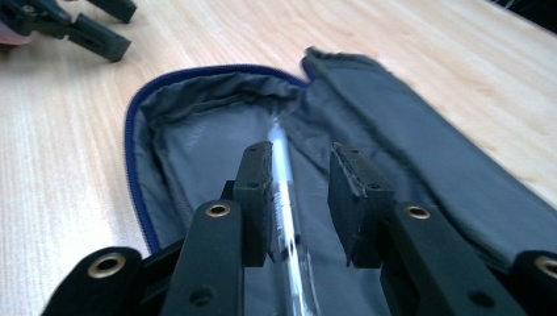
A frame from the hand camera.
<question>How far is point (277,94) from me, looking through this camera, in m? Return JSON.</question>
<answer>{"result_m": 0.214}</answer>
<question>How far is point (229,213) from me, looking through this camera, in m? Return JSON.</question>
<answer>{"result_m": 0.069}</answer>
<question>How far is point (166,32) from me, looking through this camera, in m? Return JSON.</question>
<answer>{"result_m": 0.283}</answer>
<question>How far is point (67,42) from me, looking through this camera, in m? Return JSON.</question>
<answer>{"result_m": 0.260}</answer>
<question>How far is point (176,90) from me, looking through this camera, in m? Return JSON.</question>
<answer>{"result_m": 0.189}</answer>
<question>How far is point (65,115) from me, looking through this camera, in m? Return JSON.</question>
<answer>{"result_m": 0.209}</answer>
